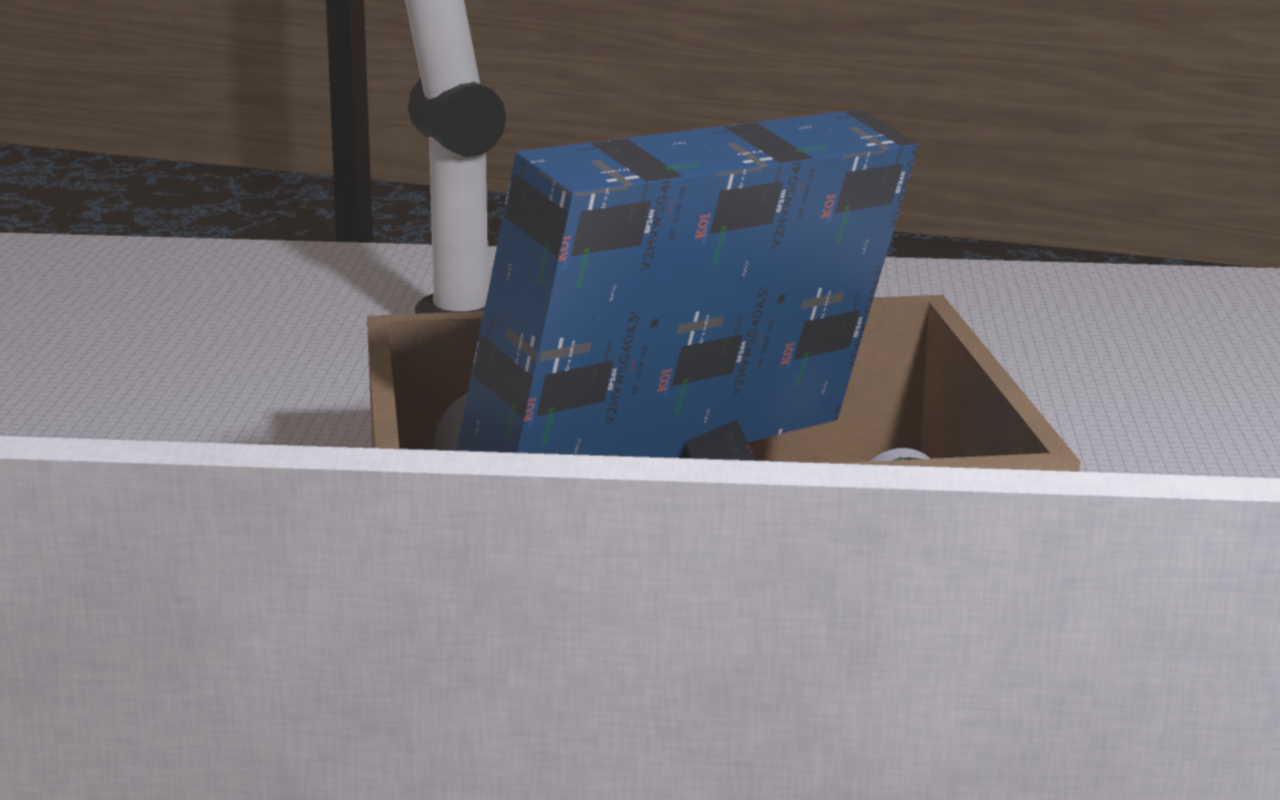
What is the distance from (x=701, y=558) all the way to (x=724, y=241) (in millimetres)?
526

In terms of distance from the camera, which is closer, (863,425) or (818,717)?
(818,717)

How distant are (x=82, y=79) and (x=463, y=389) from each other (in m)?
3.584

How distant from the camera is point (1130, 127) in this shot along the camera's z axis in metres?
4.174

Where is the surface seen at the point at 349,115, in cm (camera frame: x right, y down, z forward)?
(-48.6, -47.6, 368.1)

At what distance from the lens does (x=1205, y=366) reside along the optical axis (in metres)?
1.754

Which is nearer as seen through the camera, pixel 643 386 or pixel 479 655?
pixel 479 655

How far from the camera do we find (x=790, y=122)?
4.373 feet

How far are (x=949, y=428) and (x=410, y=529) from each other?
2.520 feet

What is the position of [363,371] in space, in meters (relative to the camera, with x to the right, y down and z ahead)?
(-0.217, -0.022, 1.727)

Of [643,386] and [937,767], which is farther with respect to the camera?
[643,386]

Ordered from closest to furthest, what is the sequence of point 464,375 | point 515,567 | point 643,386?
1. point 515,567
2. point 643,386
3. point 464,375

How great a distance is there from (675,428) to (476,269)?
0.456 meters

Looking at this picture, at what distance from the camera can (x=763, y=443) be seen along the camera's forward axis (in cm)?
154.7

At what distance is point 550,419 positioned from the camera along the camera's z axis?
1258 mm

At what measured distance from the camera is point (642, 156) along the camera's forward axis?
1.238 metres

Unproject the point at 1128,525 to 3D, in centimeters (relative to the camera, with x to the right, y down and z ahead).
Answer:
(16.8, 4.3, 75.7)

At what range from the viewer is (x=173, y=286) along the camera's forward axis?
191.8cm

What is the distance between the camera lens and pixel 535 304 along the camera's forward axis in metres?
1.217

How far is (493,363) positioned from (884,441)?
0.400 meters

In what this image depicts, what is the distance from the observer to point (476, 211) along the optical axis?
173.3 cm

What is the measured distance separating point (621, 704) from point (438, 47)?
3.174 feet

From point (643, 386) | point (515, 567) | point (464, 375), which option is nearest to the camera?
point (515, 567)
